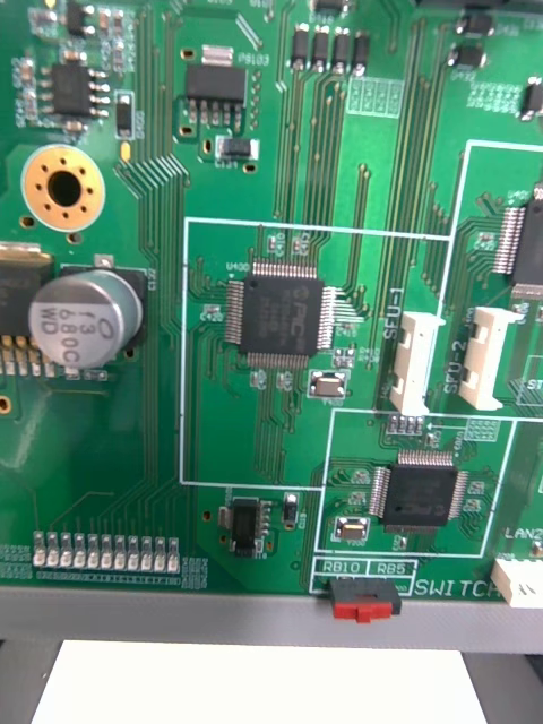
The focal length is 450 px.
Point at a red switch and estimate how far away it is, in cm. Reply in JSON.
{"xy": [365, 596], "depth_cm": 6.5}
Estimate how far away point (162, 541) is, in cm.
6.6
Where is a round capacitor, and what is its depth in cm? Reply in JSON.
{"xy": [85, 321], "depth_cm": 4.7}
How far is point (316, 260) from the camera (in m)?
0.054
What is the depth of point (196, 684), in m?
0.256
